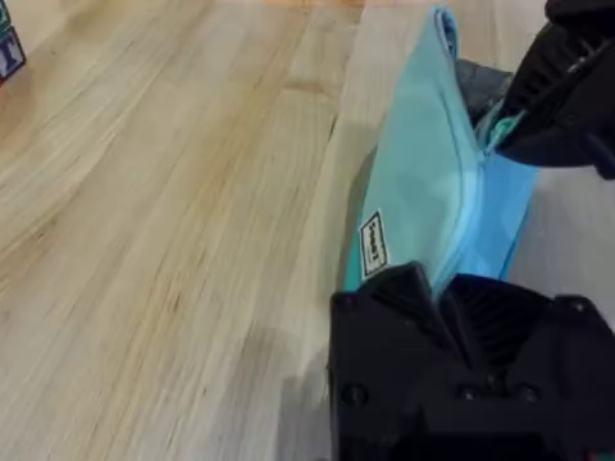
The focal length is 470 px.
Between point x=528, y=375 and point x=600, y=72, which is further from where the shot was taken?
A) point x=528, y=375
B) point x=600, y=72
B) point x=600, y=72
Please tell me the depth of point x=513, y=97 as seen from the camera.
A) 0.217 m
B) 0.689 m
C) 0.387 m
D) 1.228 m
A) 0.217 m
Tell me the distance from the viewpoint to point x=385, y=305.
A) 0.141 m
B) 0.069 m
A) 0.141 m
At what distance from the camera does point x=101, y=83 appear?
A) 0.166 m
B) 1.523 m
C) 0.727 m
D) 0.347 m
D) 0.347 m
